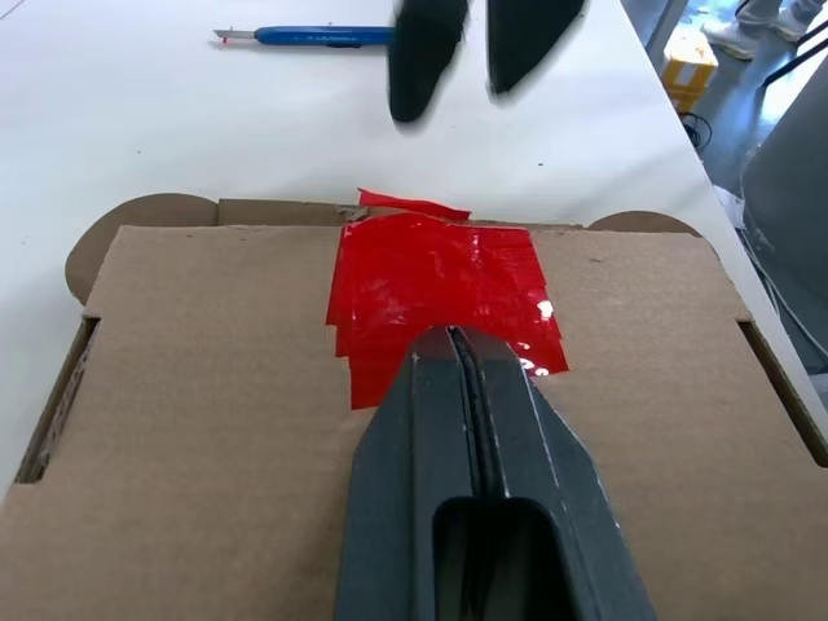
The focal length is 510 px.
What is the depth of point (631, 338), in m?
0.11
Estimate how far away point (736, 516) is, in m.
0.09
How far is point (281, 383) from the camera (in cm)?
10.0
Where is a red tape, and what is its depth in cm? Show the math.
Position in the image: (441, 291)
Endpoints: (327, 306), (541, 268)
Span in pixels = sqrt((541 - 327)**2 + (306 - 268)**2) = 217 px
Real span ~ 5.1 cm
Distance = focal length * real span / span in pixels = 510 * 5.1 / 217 = 12.0 cm
